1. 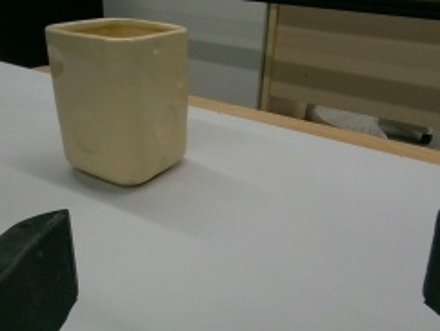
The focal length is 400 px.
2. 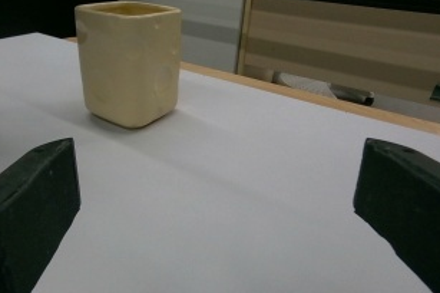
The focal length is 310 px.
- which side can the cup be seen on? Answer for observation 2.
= left
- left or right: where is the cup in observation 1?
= left
